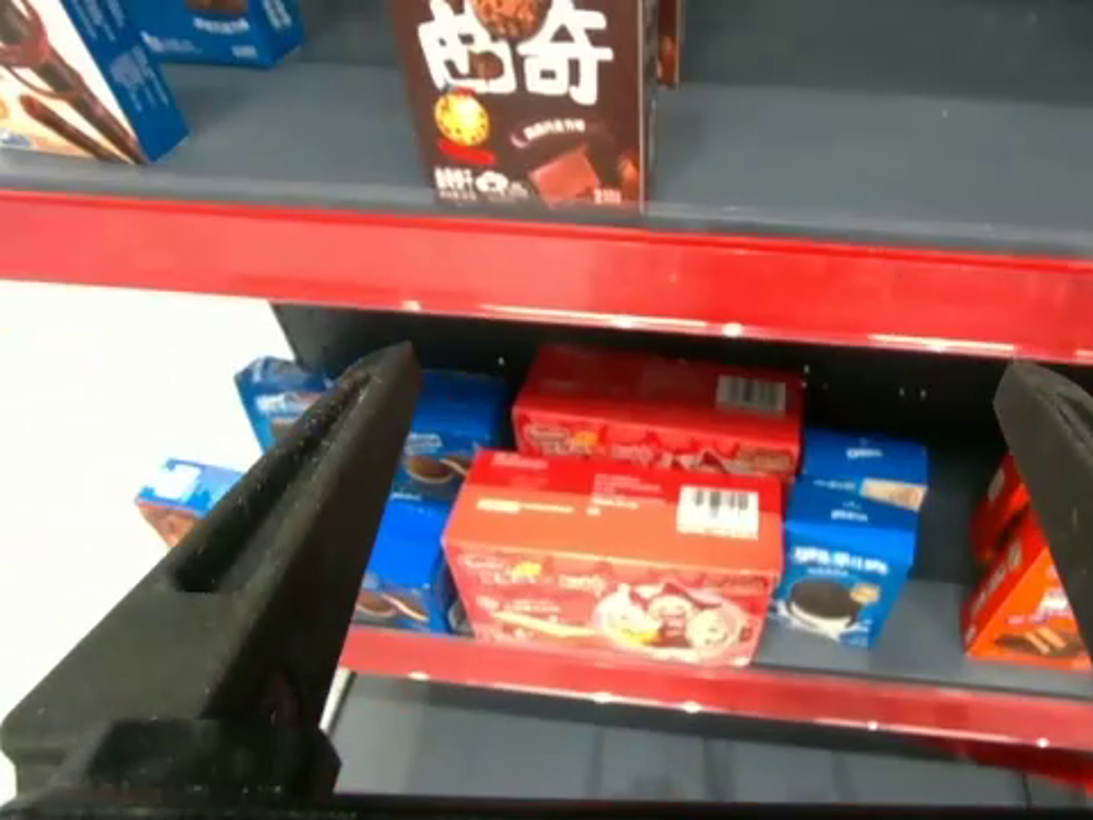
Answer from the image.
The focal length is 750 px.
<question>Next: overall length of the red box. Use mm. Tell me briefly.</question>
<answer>around 229 millimetres</answer>
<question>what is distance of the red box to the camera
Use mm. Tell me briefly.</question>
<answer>Depth: 503 millimetres.</answer>
